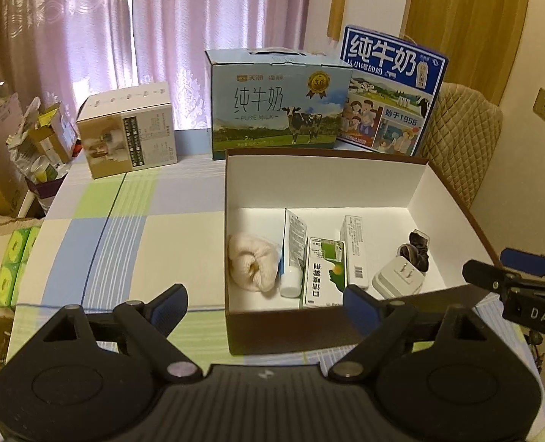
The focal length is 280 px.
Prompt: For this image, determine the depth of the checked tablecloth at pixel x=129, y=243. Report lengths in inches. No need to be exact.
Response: Roughly 16 in

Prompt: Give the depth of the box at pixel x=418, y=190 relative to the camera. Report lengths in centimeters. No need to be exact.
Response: Roughly 47 cm

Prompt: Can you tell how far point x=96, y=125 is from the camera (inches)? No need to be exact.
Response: Roughly 16 in

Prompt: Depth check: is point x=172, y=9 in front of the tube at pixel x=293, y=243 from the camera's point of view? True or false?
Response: False

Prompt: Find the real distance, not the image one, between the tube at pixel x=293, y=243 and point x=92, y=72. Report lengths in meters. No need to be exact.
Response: Roughly 1.42 m

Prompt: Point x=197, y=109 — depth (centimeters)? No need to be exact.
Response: Roughly 141 cm

